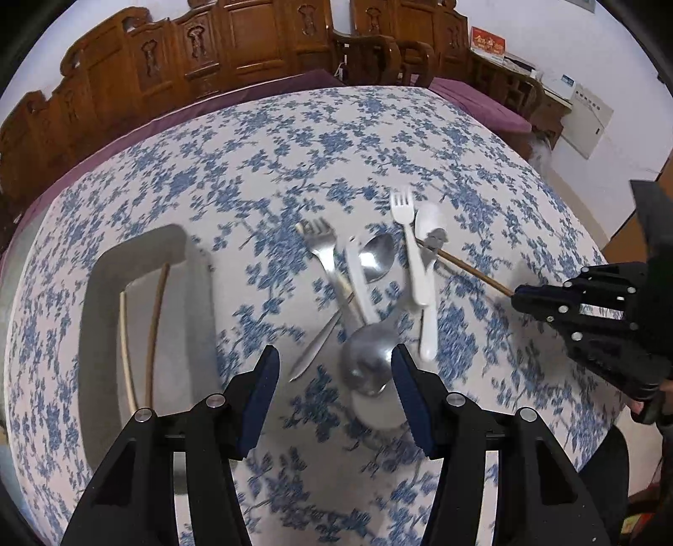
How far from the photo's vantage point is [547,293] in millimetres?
152

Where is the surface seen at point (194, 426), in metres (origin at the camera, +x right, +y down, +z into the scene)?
(-0.044, 0.043, 0.063)

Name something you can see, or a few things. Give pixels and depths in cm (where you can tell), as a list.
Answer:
- fork [406, 235]: 25.2 cm
- spoon [370, 361]: 18.3 cm
- chairs [168, 63]
- tablecloth [295, 139]: 34.6 cm
- tray [101, 294]

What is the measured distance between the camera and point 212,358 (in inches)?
6.92

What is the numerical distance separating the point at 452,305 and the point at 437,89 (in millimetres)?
1036

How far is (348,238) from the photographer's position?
0.816 ft

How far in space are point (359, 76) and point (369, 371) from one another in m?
0.954

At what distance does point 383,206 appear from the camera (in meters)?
0.273

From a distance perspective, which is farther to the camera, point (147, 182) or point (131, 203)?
point (147, 182)

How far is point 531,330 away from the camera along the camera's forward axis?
20.1 centimetres

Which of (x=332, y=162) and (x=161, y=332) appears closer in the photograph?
(x=161, y=332)

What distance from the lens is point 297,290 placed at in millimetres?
221

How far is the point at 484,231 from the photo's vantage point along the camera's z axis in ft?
0.855

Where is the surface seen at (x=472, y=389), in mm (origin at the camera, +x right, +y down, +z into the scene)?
(111, 85, 177)

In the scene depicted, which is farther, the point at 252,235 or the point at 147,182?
the point at 147,182

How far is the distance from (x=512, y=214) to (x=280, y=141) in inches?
13.80

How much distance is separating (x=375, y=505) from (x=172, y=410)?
17.4 cm

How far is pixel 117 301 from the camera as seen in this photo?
0.201 metres
